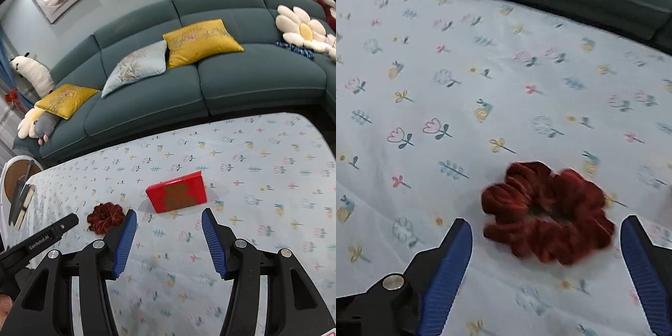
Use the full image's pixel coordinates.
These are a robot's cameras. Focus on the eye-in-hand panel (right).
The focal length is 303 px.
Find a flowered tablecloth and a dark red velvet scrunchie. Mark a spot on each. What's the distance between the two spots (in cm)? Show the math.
Flowered tablecloth: pixel (347, 118), depth: about 21.9 cm
Dark red velvet scrunchie: pixel (546, 213), depth: about 20.1 cm
Offset across the image: about 18.3 cm
Depth offset = 21.9 - 20.1 = 1.8 cm
Distance = sqrt(offset across the image^2 + depth offset^2) = sqrt(18.3^2 + 1.8^2) = 18.4 cm
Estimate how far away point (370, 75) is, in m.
0.244
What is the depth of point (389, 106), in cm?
23.2
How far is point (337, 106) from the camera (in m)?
0.222
